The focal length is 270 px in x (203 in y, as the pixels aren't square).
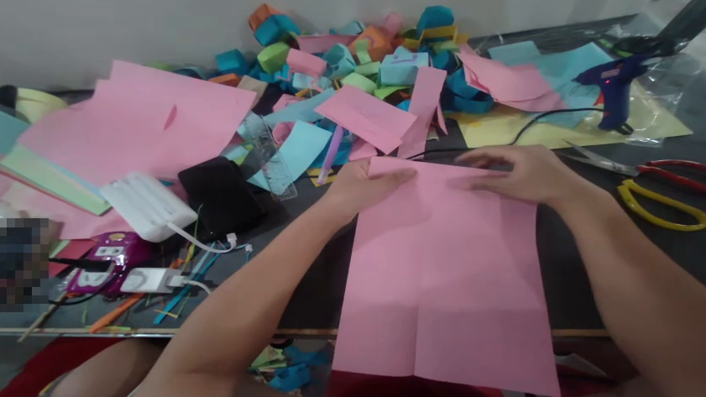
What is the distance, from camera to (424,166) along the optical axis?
305 millimetres

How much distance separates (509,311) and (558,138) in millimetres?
330

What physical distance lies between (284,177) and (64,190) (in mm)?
355

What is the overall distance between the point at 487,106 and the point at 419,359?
457 mm

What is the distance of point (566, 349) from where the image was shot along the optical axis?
546 mm

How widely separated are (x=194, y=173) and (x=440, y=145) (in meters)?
0.369

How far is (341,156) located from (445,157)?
155mm

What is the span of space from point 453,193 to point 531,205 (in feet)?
0.318

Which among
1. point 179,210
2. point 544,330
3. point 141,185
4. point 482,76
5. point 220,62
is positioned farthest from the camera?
point 220,62

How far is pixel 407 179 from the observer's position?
0.299m

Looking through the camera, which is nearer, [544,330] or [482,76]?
[544,330]

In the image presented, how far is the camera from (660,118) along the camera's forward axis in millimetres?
376

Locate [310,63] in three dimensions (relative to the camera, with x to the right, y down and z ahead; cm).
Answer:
(-6.1, -26.3, 44.0)

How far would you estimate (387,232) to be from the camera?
29.4cm

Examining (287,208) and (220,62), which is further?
(220,62)

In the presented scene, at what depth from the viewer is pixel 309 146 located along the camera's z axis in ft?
1.388

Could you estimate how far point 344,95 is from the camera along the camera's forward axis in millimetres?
419

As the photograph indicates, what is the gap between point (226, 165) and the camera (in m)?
0.427

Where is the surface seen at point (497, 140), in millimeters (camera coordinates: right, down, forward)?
(214, -111, 398)

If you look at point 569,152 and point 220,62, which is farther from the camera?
point 220,62

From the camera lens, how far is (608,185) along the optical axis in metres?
0.322

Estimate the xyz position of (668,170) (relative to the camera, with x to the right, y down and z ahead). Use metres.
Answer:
(0.402, -0.047, 0.325)

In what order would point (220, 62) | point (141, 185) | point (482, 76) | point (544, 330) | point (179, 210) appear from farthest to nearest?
point (220, 62), point (482, 76), point (141, 185), point (179, 210), point (544, 330)
